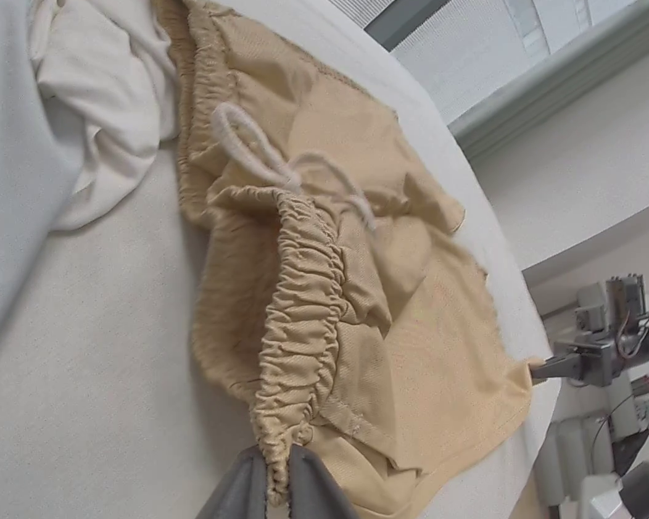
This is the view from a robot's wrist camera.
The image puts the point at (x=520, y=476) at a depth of 351 mm.
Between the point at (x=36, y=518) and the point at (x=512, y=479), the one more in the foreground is the point at (x=36, y=518).
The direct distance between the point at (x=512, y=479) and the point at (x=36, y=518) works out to 471 mm.
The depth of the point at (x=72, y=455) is 68 mm.
